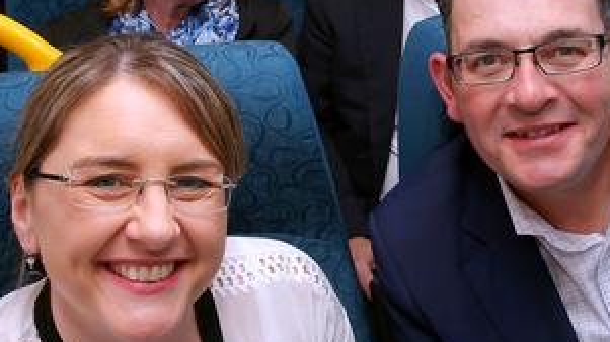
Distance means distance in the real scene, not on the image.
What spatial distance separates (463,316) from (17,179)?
1.81 ft

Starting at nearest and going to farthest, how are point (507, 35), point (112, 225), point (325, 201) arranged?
point (112, 225)
point (507, 35)
point (325, 201)

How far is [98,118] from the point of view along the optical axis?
1054 mm

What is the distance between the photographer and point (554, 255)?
4.33 feet

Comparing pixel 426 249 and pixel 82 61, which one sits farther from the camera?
pixel 426 249

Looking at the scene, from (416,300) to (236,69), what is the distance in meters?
0.38

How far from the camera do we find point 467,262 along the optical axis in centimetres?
132

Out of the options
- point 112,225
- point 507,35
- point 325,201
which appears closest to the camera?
point 112,225

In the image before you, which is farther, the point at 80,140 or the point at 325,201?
the point at 325,201

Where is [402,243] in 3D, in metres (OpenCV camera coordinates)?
(0.12, 0.09, 1.34)

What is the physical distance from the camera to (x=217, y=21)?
7.48ft

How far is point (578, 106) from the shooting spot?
4.01 ft

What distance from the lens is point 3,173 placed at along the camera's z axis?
1283mm

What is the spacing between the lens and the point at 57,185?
41.1 inches

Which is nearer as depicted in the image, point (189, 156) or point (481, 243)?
point (189, 156)

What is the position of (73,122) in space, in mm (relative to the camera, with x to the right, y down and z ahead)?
(-222, -47, 1058)

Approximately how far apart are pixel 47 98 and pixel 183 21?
125 centimetres

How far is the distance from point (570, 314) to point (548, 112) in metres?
0.28

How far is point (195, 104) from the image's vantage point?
42.6 inches

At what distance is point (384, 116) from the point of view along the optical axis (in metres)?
2.17

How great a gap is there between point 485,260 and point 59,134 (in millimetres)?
547

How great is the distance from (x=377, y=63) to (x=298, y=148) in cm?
80

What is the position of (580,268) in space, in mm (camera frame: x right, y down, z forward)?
(345, 122, 1305)
